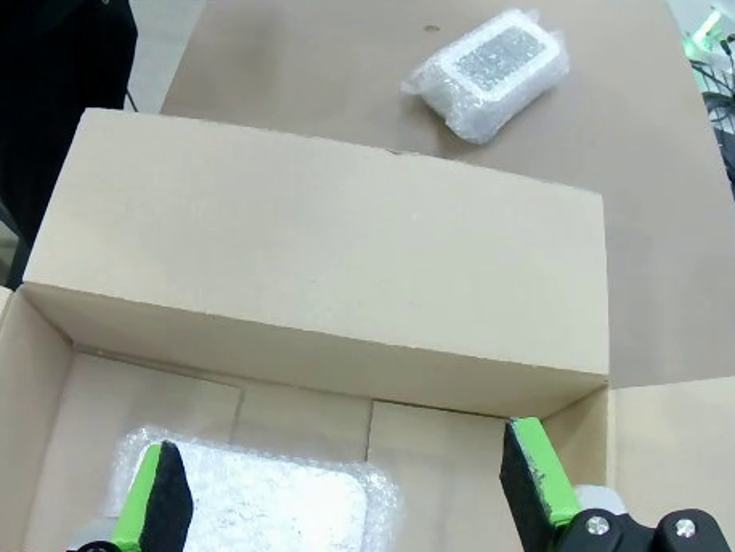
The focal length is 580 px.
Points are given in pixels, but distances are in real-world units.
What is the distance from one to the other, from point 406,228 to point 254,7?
0.367 m

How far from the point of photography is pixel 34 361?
12.45 inches

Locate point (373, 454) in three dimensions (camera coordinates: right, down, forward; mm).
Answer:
(5, 120, 379)

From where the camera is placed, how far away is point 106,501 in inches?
13.29

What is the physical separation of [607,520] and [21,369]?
326 millimetres

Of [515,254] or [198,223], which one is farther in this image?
[515,254]

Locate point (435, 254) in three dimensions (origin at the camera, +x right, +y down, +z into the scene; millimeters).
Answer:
(39, -12, 329)

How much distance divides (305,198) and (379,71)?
0.860 ft

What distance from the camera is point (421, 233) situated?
0.332 meters

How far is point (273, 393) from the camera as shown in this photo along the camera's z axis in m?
0.387

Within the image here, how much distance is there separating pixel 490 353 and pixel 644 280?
252 mm

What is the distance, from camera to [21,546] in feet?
1.013

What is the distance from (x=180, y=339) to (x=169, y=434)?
69mm

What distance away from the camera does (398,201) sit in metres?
0.337

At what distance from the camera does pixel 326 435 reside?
0.381 metres

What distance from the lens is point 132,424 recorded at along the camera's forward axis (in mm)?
363

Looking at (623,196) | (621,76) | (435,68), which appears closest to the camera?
(435,68)

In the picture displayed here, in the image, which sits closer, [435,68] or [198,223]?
[198,223]

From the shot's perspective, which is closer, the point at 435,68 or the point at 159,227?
the point at 159,227

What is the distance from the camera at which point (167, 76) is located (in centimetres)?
160.0

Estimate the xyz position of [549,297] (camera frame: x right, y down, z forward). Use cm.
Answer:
(10.7, 1.2, 33.0)

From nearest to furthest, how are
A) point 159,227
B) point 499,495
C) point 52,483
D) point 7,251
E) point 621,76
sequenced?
1. point 159,227
2. point 52,483
3. point 499,495
4. point 621,76
5. point 7,251

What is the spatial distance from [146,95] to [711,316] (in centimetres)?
155.7
